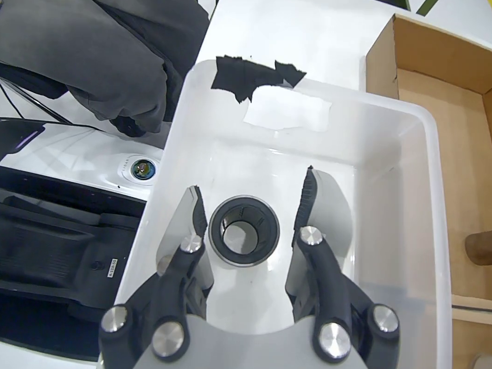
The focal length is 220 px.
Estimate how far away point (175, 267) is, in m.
0.079
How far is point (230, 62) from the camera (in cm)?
16.4
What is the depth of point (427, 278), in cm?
14.3
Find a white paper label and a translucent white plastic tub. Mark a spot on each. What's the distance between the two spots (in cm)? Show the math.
White paper label: pixel (290, 111), depth ≈ 19.8 cm
Translucent white plastic tub: pixel (389, 109), depth ≈ 17.5 cm
Gap in the image plane ≈ 7.9 cm
Depth gap = 19.8 − 17.5 = 2.3 cm
Straight-line distance = √(gap in the image plane² + depth gap²) = √(7.9² + 2.3²) = 8.2 cm
